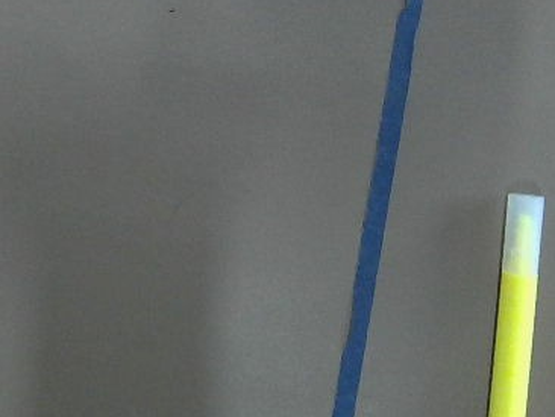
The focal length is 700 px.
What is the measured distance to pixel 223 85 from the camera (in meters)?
0.33

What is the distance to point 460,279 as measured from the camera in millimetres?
336

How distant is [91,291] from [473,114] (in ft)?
0.65

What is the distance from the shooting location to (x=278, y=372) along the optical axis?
34.2cm

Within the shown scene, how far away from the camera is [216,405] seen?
344mm

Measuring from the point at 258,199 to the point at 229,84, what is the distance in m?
0.06

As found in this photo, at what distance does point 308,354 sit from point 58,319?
0.12 meters

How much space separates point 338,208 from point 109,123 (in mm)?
116

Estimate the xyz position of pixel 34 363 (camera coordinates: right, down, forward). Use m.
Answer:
(-0.119, 0.075, 0.342)

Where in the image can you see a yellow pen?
[513, 343]

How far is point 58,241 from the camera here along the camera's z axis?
13.19 inches

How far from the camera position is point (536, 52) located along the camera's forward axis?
323 mm

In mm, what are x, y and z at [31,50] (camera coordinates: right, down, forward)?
(-118, -75, 324)

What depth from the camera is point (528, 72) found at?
1.064 feet

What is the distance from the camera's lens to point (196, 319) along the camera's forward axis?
339 millimetres
